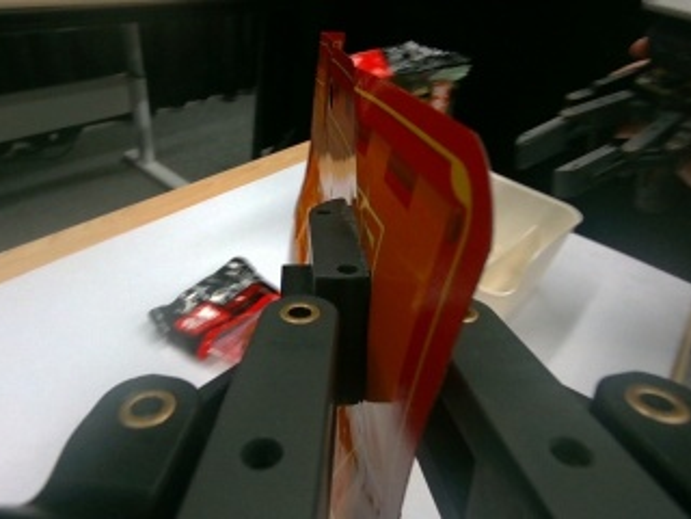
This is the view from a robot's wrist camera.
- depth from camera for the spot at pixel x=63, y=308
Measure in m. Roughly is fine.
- 0.40 m
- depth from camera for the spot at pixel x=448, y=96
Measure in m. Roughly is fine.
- 0.50 m
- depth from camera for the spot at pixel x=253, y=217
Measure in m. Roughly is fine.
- 0.57 m
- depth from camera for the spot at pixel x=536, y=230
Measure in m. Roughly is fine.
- 0.51 m
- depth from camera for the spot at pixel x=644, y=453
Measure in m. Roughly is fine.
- 0.05 m
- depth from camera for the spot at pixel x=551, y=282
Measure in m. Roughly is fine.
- 0.54 m
